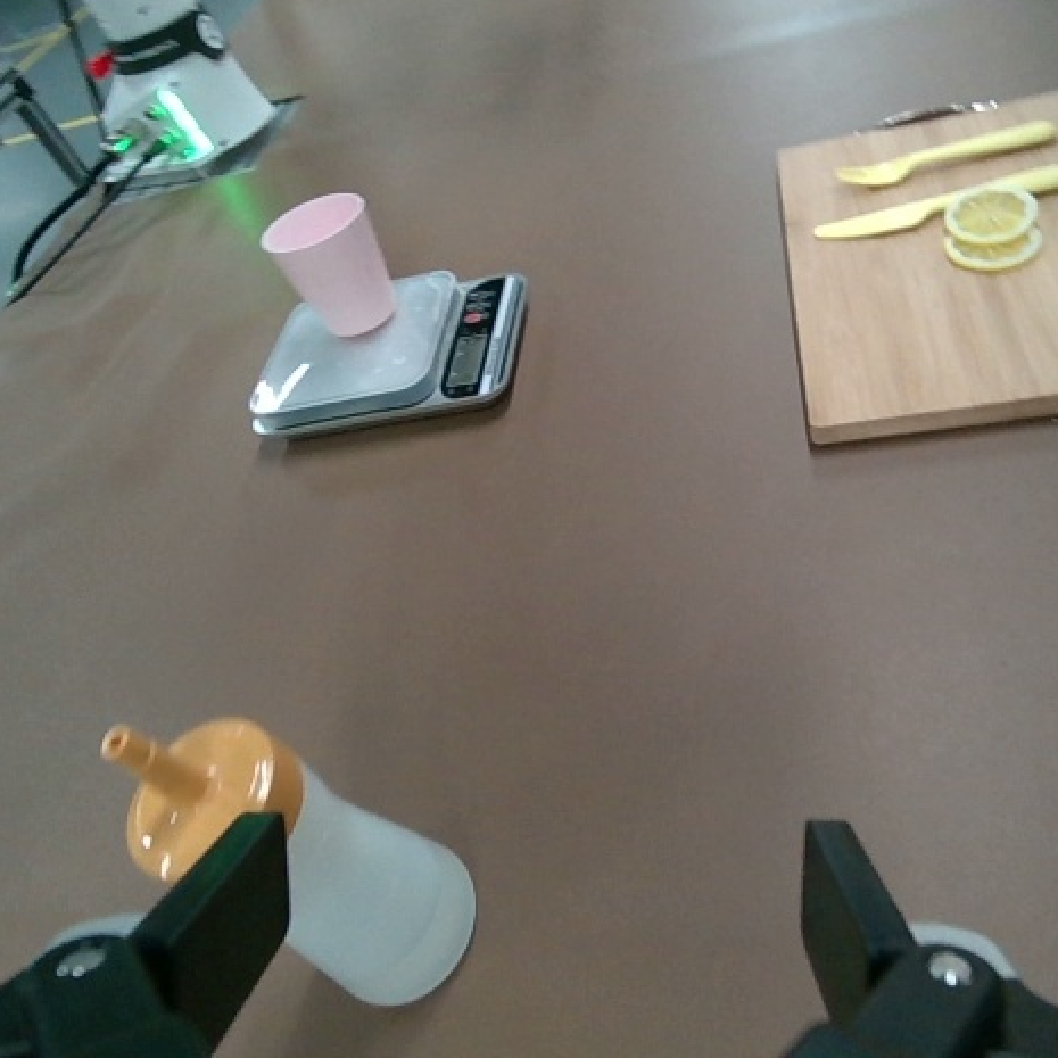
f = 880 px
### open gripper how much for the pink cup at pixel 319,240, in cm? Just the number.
6.6

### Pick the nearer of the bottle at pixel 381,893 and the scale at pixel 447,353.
bottle

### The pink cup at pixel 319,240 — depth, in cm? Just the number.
59.2

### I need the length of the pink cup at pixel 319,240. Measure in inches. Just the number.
3.9

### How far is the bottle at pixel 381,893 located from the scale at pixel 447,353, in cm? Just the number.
40.8

